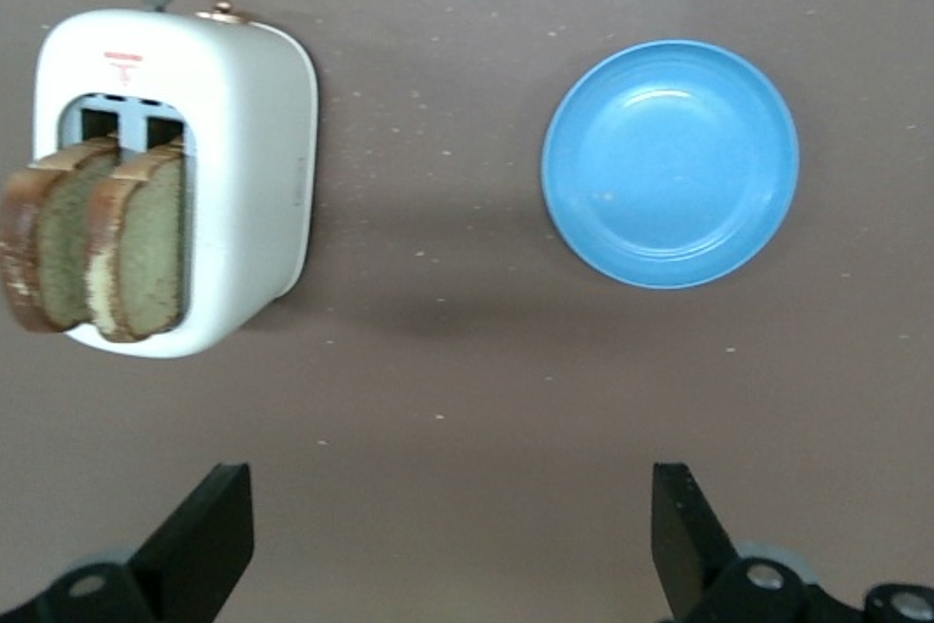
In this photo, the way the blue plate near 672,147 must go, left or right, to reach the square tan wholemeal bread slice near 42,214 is left.
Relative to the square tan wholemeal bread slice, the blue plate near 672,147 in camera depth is farther.
